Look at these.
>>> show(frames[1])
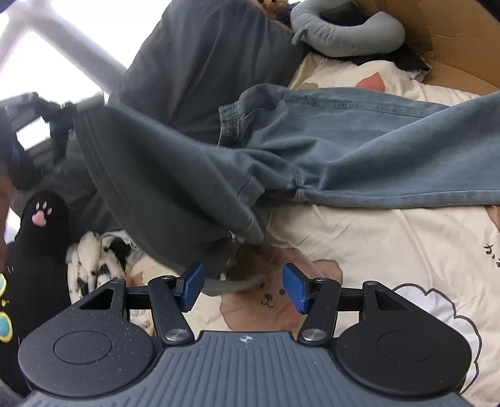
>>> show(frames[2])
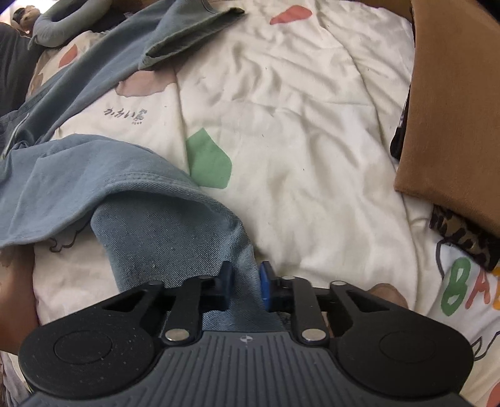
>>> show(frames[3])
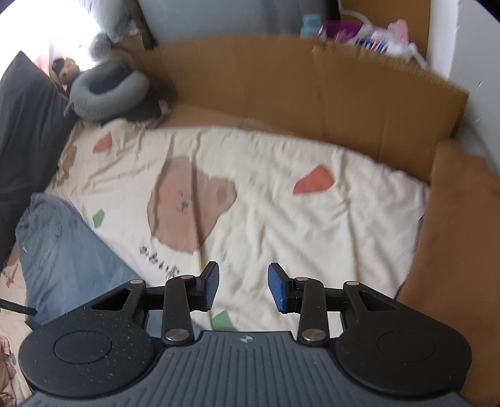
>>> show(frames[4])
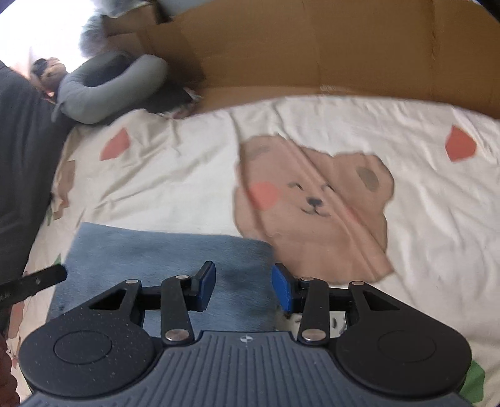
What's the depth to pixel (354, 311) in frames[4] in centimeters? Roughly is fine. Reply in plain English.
Pixel (354, 311) in frames[4] is at a depth of 7 centimetres.
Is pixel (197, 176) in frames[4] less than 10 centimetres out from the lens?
No.
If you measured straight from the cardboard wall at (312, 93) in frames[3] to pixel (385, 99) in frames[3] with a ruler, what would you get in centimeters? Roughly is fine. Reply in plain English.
A string stretched from the cardboard wall at (312, 93) in frames[3] to pixel (385, 99) in frames[3] would measure 14 centimetres.
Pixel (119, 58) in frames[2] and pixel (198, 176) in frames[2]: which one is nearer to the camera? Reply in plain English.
Between pixel (198, 176) in frames[2] and pixel (119, 58) in frames[2], the nearer to the camera turns out to be pixel (198, 176) in frames[2].
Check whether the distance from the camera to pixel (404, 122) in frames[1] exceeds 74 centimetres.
No.
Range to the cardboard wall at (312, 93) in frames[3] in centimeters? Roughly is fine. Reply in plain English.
The z-distance from the camera to the cardboard wall at (312, 93) in frames[3] is 36 centimetres.
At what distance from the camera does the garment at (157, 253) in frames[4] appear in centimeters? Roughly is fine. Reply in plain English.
The distance from the camera to the garment at (157, 253) in frames[4] is 17 centimetres.
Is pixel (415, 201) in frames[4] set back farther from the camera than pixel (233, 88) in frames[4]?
No.
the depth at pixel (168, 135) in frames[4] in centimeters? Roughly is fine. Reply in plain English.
Pixel (168, 135) in frames[4] lies at roughly 38 centimetres from the camera.
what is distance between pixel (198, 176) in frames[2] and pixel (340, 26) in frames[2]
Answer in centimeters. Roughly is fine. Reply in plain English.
The actual distance between pixel (198, 176) in frames[2] and pixel (340, 26) in frames[2] is close to 28 centimetres.
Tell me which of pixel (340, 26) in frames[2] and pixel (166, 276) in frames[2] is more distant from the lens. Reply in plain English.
Depth comparison of pixel (340, 26) in frames[2] and pixel (166, 276) in frames[2]: the farther is pixel (340, 26) in frames[2].
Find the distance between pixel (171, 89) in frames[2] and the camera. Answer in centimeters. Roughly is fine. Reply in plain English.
The camera's distance to pixel (171, 89) in frames[2] comes out to 25 centimetres.
